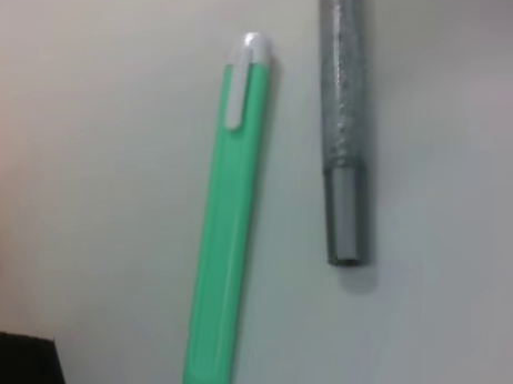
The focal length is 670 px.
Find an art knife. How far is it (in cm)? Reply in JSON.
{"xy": [223, 232], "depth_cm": 22.8}
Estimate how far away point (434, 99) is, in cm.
21.8
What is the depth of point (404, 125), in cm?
22.0
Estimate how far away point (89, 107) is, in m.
0.28
